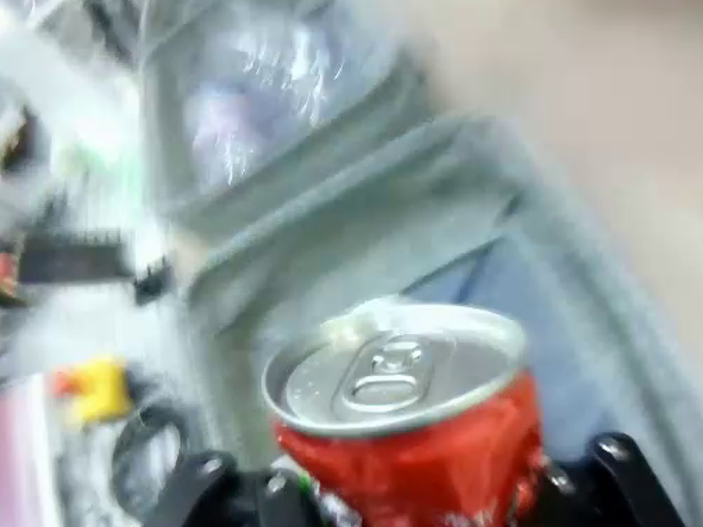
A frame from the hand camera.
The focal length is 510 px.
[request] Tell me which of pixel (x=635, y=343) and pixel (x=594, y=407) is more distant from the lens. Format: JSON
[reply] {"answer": "pixel (x=594, y=407)"}
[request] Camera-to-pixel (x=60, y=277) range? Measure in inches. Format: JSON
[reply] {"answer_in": 21.8}
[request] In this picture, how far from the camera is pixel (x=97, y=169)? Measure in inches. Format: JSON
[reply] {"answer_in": 32.3}
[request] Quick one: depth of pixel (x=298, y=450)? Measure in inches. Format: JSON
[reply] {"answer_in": 4.0}
